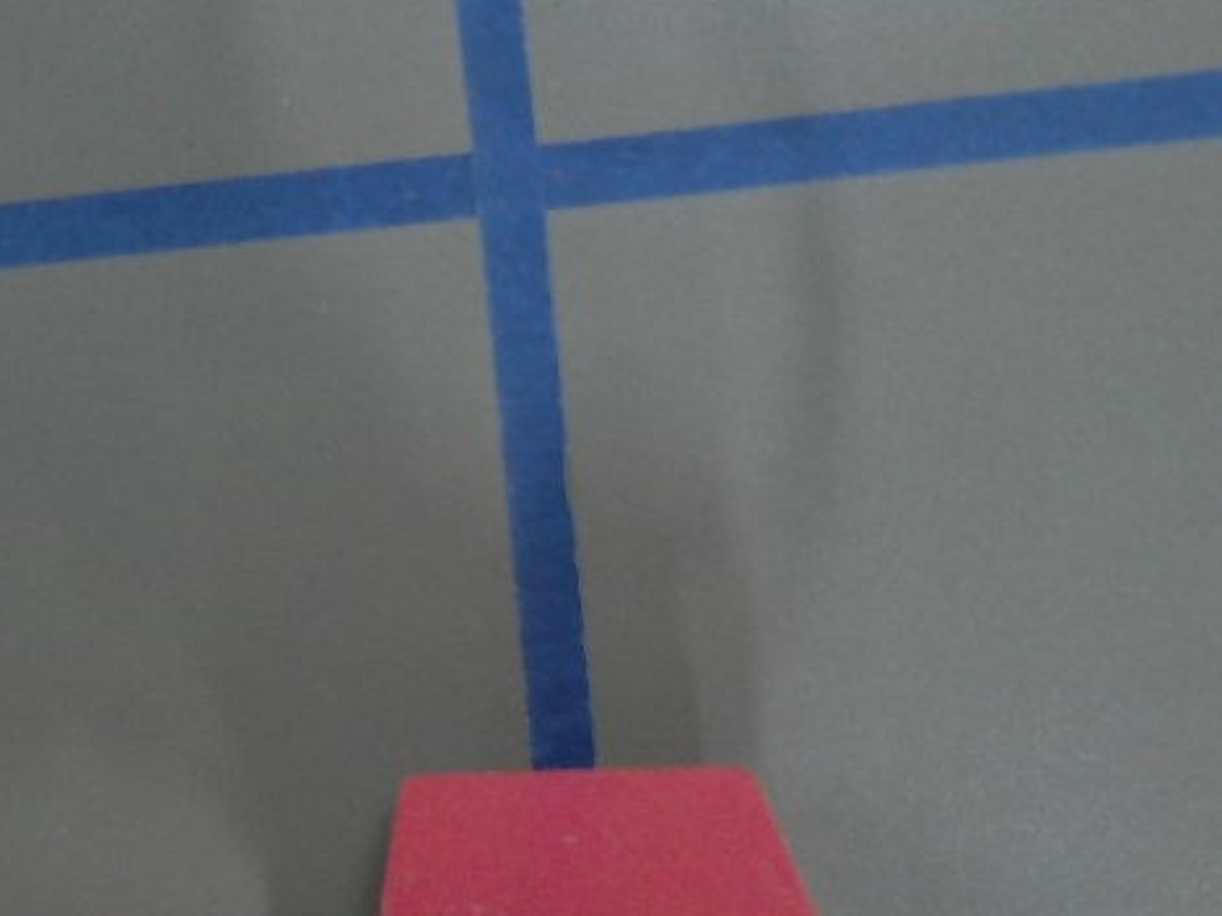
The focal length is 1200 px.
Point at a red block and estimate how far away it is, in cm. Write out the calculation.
Pixel: (569, 883)
Edges: (385, 883), (802, 883)
Span in the image = 802 - 385 = 417 px
Actual span ≈ 4.9 cm
Distance from the camera = focal length · actual span / span in the image = 1200 · 4.9 / 417 = 14.1 cm
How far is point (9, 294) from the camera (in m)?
0.192
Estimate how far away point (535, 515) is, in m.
0.188
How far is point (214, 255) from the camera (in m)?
0.190
